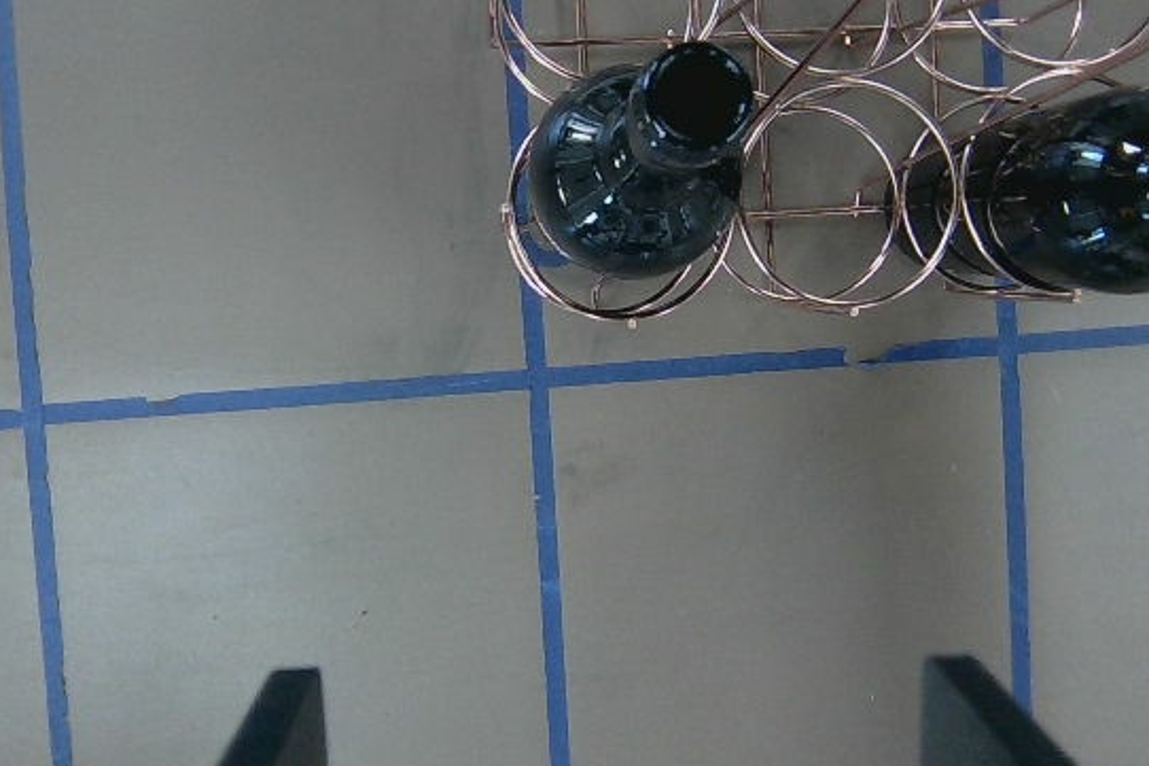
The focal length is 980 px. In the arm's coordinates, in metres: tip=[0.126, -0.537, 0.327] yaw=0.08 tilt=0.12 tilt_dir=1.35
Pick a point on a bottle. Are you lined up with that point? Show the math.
Bottle: at (649, 153)
Where the gripper would land: (547, 454)
Gap right in the picture ≈ 0.018 m
Gap up in the picture ≈ 0.102 m
Picture right, in the arm's axes = (cos(yaw), sin(yaw)) = (cos(0.08), sin(0.08)) = (0.997, 0.080)
Picture up, in the arm's axes = (-sin(yaw), cos(yaw)) = (-0.080, 0.997)
Move = gap right × picture right + gap up × picture up = 0.018 × (0.997, 0.080) + 0.102 × (-0.080, 0.997) = (0.010, 0.103) m
Goal = tip + move = (0.126, -0.537) + (0.010, 0.103) = (0.136, -0.434) m
Distance to move = √(0.010² + 0.103²) = 0.103 m
Lined up (within 0.02 m)? 0.103 ≥ 0.02, so no
